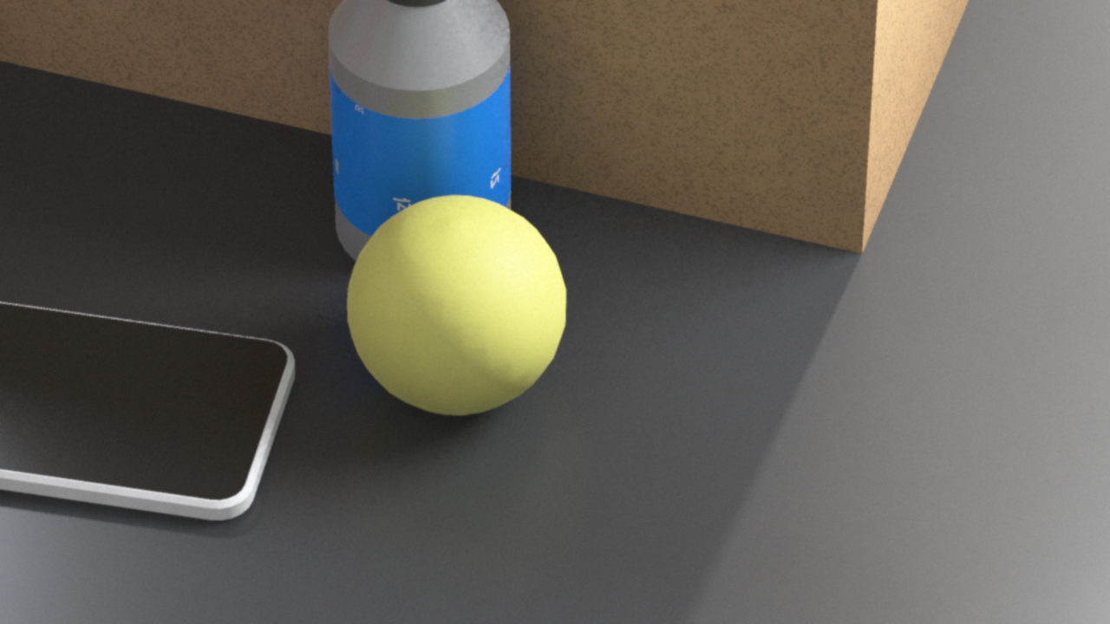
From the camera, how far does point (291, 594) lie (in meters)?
1.428

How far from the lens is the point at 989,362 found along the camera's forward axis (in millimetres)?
1499

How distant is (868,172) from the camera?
1513 mm

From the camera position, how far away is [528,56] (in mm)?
1525

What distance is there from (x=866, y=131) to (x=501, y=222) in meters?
0.126

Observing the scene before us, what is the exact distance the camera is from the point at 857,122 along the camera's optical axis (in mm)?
1499

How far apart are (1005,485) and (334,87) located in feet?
0.789

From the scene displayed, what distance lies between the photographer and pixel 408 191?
149.9 centimetres

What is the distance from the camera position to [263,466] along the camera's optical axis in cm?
146.2

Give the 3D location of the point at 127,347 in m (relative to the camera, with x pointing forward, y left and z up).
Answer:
(1.492, 0.132, -0.011)

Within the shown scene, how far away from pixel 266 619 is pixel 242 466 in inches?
2.21

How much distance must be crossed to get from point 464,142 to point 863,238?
13.5cm

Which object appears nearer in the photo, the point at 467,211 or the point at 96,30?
the point at 467,211

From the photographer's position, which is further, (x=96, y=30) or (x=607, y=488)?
(x=96, y=30)

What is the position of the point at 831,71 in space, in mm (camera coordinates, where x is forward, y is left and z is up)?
(1488, -85, 74)

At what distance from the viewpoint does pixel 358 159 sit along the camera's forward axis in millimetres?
1499

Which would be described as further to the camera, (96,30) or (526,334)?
(96,30)

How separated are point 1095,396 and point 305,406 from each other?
243 mm

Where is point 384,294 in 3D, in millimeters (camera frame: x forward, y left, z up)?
(1444, 51, 5)

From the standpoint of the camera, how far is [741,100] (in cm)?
150.8

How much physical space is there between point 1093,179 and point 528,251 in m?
0.215
